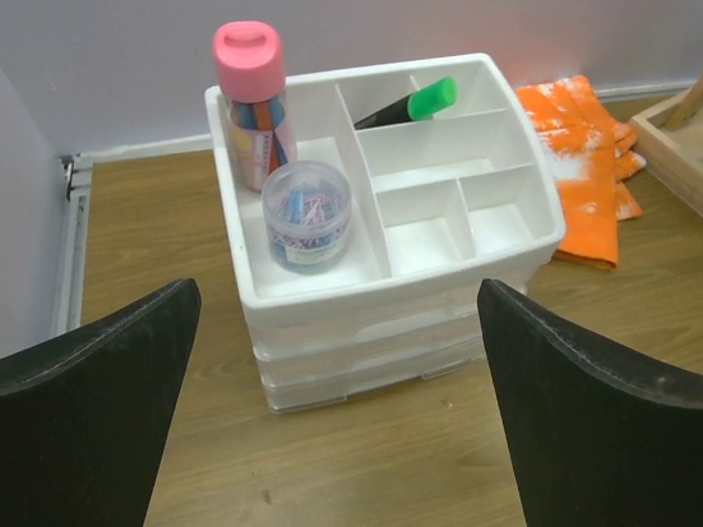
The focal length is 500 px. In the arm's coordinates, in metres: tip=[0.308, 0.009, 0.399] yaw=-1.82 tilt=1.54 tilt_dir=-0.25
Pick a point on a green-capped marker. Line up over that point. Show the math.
Green-capped marker: at (438, 96)
Where the gripper would land: (328, 505)
Offset right in the picture: about 0.068 m
Offset up in the picture: about 0.213 m
Picture right, in the arm's axes = (cos(yaw), sin(yaw)) = (cos(-1.82), sin(-1.82)) = (-0.247, -0.969)
Picture up, in the arm's axes = (-sin(yaw), cos(yaw)) = (0.969, -0.247)
Move = offset right * picture right + offset up * picture up = 0.068 * (-0.247, -0.969) + 0.213 * (0.969, -0.247) = (0.190, -0.119) m
Target = tip + move = (0.308, 0.009) + (0.190, -0.119) = (0.498, -0.110) m
Distance to move = sqrt(0.190^2 + (-0.119)^2) = 0.224 m
Lined up to begin with (within 0.02 m)? 0.224 >= 0.02, so no
